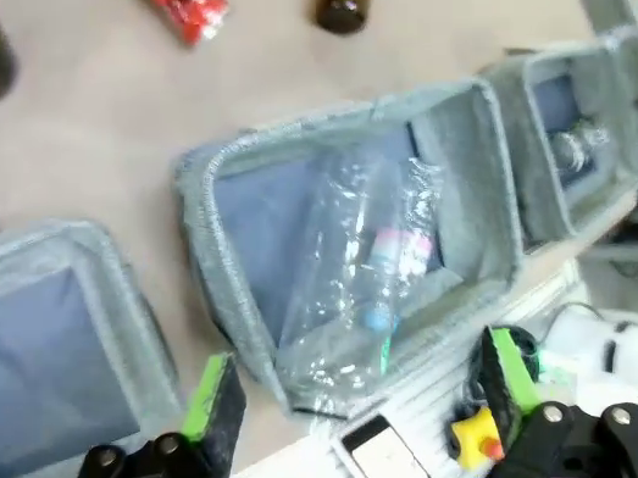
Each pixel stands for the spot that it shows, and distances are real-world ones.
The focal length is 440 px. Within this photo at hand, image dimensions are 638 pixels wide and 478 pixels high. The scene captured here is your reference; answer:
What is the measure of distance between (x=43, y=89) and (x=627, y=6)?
1760 millimetres

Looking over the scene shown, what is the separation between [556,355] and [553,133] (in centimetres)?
40.1

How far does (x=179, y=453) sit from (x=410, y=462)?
1.793 ft

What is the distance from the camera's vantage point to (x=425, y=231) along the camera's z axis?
1.390 feet

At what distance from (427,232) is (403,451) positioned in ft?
1.092

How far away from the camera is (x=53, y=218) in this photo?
32.3 cm

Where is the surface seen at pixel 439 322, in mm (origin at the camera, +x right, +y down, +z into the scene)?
(117, 82, 416)

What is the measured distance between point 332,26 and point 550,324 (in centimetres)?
66.3

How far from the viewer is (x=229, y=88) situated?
1.262 feet

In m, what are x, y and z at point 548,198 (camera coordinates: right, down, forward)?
(0.269, -0.048, 0.471)

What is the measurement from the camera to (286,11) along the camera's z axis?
406 millimetres

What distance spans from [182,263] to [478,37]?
459 millimetres

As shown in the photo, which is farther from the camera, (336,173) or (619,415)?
(336,173)

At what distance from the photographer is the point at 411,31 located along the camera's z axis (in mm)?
470

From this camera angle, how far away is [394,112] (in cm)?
33.9

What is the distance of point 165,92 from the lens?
0.360 m

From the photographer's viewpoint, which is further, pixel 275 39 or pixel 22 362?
pixel 275 39

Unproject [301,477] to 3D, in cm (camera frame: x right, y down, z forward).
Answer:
(-2.6, 33.5, 56.1)

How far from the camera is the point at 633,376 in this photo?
1.895 feet

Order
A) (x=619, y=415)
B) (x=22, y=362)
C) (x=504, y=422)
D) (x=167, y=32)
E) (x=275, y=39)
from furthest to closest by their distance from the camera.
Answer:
1. (x=275, y=39)
2. (x=167, y=32)
3. (x=22, y=362)
4. (x=504, y=422)
5. (x=619, y=415)

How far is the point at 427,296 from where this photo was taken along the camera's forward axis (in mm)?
461

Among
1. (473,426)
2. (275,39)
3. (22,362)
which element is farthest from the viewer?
(473,426)

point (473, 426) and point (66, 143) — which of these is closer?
point (66, 143)
